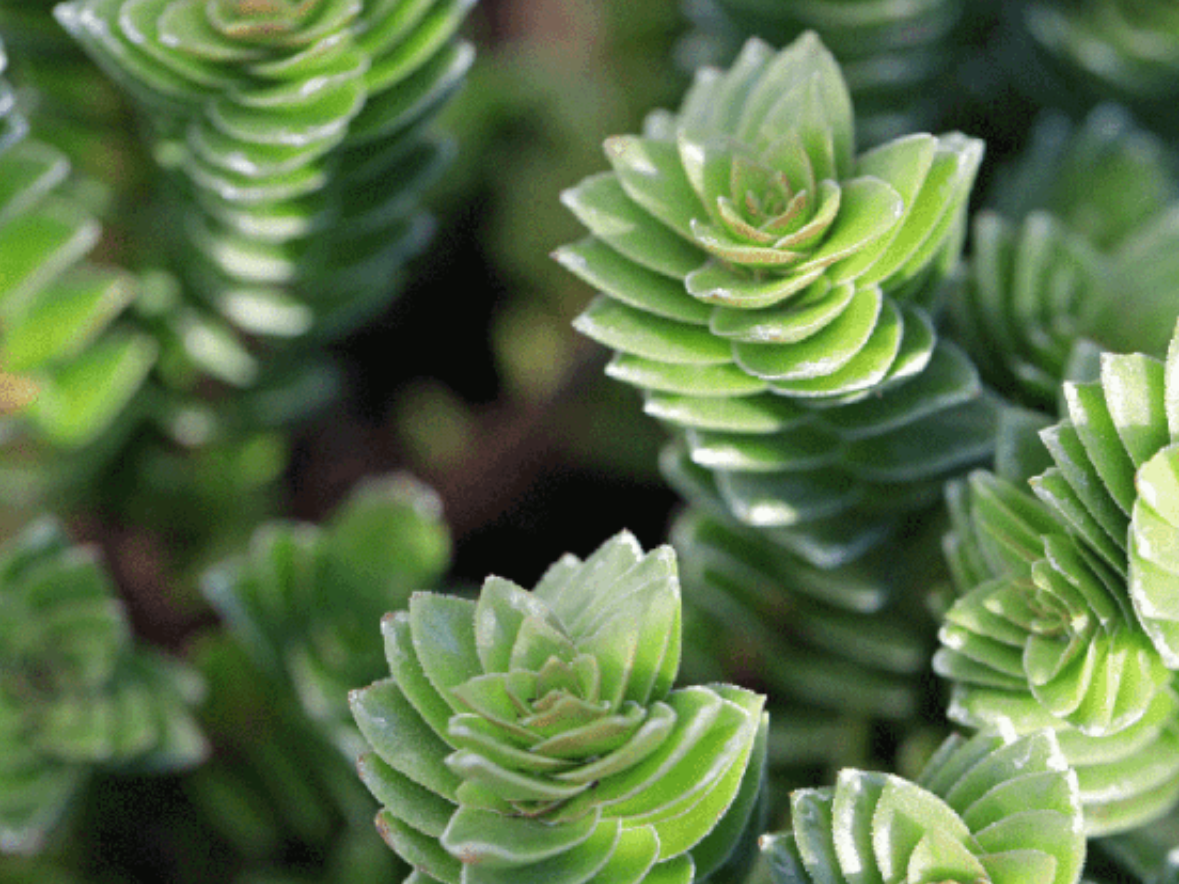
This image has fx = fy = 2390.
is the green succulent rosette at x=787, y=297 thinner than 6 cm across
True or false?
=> True.
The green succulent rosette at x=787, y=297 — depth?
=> 13.5 cm.
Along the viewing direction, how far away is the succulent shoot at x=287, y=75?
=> 14.6 cm.
